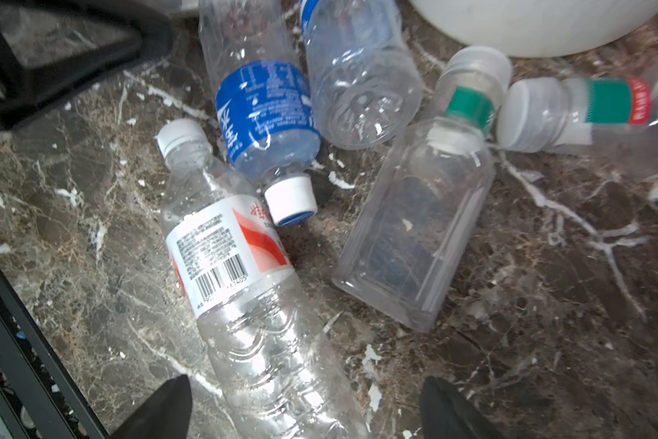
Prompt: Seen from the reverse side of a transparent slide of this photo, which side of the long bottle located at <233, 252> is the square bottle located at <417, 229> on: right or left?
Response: left

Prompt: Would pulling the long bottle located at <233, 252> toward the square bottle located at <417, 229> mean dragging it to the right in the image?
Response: yes

